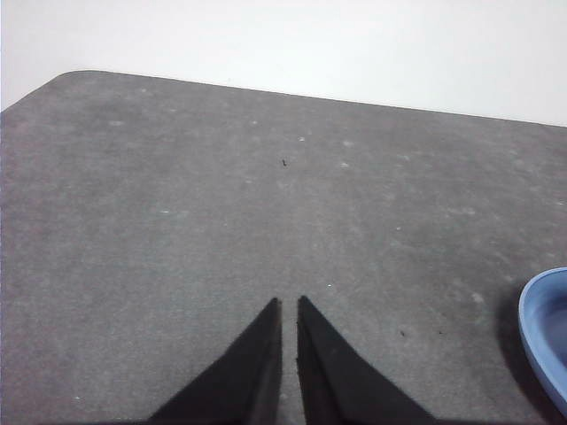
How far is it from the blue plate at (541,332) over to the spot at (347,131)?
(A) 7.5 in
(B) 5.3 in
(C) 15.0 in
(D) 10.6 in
C
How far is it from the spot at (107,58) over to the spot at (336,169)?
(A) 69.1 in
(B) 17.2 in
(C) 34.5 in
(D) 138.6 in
B
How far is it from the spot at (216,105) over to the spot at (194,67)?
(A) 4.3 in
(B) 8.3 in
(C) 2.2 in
A
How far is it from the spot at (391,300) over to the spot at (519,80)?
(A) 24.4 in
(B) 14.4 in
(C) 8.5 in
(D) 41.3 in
A
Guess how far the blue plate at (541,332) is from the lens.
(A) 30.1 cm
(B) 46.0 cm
A
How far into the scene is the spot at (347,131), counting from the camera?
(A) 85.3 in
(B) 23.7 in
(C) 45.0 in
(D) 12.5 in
B
